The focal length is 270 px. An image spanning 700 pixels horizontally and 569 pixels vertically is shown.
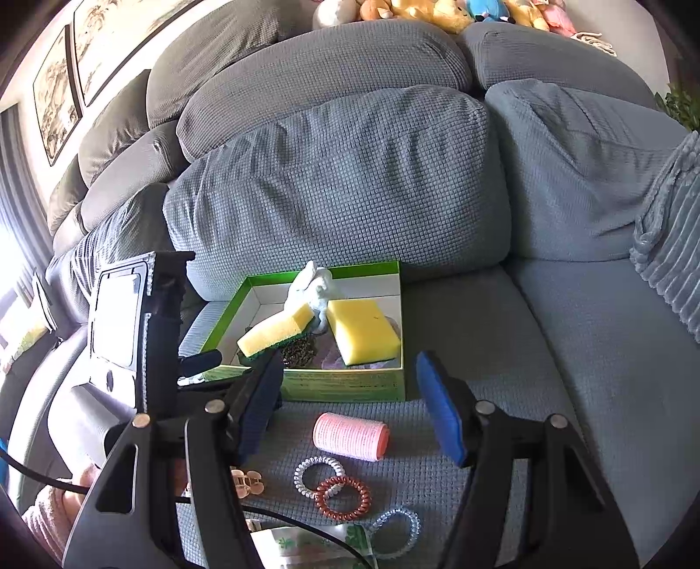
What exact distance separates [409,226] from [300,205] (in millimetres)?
178

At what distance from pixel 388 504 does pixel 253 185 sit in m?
0.491

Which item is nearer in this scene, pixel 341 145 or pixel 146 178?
pixel 341 145

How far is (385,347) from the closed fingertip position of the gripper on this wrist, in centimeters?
16.8

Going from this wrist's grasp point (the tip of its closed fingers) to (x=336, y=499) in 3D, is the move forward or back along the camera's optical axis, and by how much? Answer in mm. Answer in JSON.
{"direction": "forward", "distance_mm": 80}

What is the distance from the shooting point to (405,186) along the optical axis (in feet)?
1.230

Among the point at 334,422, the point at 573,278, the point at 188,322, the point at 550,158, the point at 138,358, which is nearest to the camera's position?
the point at 138,358

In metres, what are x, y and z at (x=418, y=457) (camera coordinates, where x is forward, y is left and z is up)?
(0.234, -0.073, -0.184)

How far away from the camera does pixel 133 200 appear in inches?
18.16

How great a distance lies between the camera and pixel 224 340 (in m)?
0.382

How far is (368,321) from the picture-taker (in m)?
0.317

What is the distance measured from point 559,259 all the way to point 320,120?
509 millimetres

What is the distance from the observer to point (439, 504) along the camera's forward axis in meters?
0.185

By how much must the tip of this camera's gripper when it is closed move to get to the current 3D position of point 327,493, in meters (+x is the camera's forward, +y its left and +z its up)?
(0.081, 0.024, -0.176)

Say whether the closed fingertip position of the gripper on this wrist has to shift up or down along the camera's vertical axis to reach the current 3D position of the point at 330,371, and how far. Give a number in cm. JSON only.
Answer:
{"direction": "down", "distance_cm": 5.6}

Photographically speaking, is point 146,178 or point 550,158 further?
point 146,178

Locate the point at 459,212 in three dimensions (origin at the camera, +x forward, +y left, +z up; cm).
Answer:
(37.7, -16.7, 11.1)

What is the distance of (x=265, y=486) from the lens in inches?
9.02

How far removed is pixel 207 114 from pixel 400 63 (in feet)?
1.461

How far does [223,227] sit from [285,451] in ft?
1.251

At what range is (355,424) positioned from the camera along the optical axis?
0.792 feet

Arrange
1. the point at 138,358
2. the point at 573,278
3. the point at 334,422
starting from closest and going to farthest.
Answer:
the point at 138,358
the point at 334,422
the point at 573,278

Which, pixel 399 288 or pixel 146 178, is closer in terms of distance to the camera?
pixel 399 288

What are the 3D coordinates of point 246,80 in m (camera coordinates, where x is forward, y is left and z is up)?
(0.425, 0.229, 0.447)

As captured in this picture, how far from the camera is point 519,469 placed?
18.9 cm

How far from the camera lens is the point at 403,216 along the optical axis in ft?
1.268
